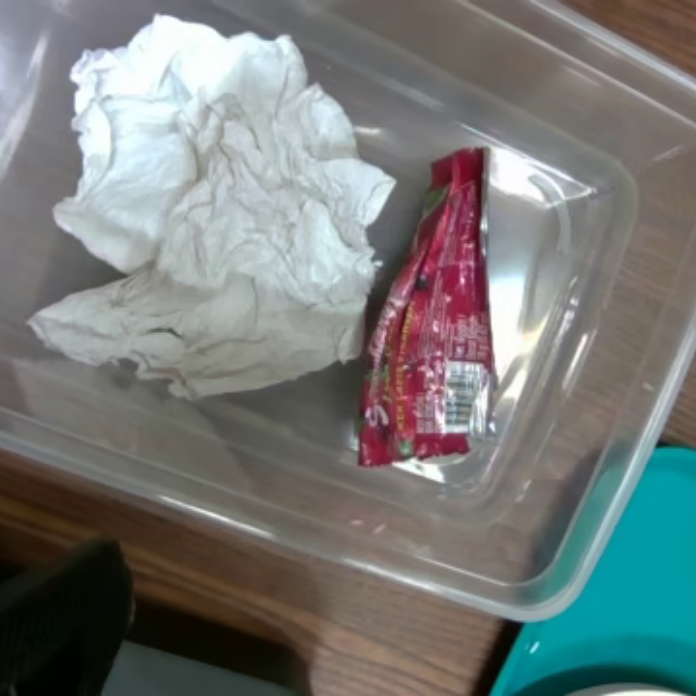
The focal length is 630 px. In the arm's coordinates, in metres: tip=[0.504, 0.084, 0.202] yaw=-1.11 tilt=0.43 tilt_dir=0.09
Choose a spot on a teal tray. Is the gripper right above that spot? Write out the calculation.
Teal tray: pixel (637, 631)
Where the gripper would land: (362, 409)
Error right in the image ≈ 0.144 m
Error up in the image ≈ -0.124 m
Image right, in the arm's axes = (cos(yaw), sin(yaw)) = (cos(-1.11), sin(-1.11)) = (0.445, -0.896)
Image up, in the arm's axes = (-sin(yaw), cos(yaw)) = (0.896, 0.445)
Move = error right * image right + error up * image up = 0.144 * (0.445, -0.896) + (-0.124) * (0.896, 0.445) = (-0.047, -0.184) m
New position = tip + move = (0.504, 0.084) + (-0.047, -0.184) = (0.457, -0.100) m
Length of the move = sqrt((-0.047)^2 + (-0.184)^2) = 0.190 m
Lined up (within 0.02 m)? 0.190 >= 0.02, so no
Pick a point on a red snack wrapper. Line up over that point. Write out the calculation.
Red snack wrapper: pixel (426, 397)
Where the gripper would land: (362, 409)
Error right in the image ≈ 0.028 m
Error up in the image ≈ 0.004 m
Image right, in the arm's axes = (cos(yaw), sin(yaw)) = (cos(-1.11), sin(-1.11)) = (0.445, -0.896)
Image up, in the arm's axes = (-sin(yaw), cos(yaw)) = (0.896, 0.445)
Move = error right * image right + error up * image up = 0.028 * (0.445, -0.896) + 0.004 * (0.896, 0.445) = (0.016, -0.023) m
New position = tip + move = (0.504, 0.084) + (0.016, -0.023) = (0.520, 0.061) m
Length of the move = sqrt(0.016^2 + (-0.023)^2) = 0.028 m
Lined up before the move (within 0.02 m)? 0.028 >= 0.02, so no
